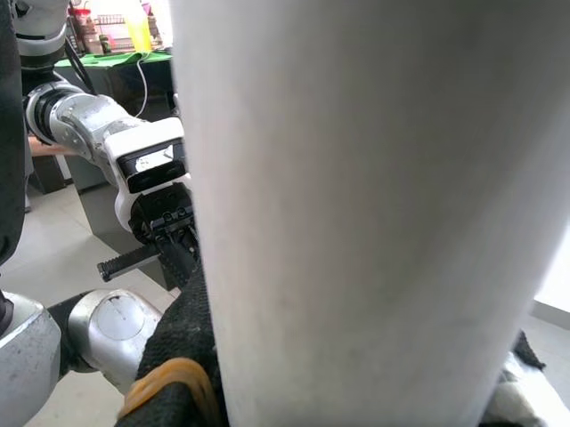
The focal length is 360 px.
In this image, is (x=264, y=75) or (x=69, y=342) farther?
(x=69, y=342)

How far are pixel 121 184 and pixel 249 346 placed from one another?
0.706 ft

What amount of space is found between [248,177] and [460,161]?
0.084 feet

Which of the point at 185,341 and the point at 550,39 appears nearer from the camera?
the point at 550,39

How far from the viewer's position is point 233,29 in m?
0.042

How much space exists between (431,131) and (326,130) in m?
0.012

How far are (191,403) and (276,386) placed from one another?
0.65 inches

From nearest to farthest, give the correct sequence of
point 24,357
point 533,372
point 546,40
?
point 546,40, point 533,372, point 24,357

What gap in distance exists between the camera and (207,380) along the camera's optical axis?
6.5cm

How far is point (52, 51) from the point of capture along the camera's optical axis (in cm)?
37.0

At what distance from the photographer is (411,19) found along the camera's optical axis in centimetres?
3.8

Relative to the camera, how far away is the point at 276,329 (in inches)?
2.12

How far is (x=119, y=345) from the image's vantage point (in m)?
0.356

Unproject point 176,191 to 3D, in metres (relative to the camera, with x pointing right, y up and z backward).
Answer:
(-0.075, 0.011, -0.255)

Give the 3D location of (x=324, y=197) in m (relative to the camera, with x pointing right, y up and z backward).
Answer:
(0.005, 0.001, -0.045)

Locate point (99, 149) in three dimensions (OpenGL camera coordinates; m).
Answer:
(-0.144, 0.045, -0.282)

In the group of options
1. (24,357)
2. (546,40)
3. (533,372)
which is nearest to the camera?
(546,40)

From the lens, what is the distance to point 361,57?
0.129 feet

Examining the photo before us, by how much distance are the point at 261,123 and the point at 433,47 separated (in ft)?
0.067

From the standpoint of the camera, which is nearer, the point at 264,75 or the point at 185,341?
the point at 264,75

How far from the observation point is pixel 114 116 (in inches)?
12.19

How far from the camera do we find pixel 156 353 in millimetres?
65
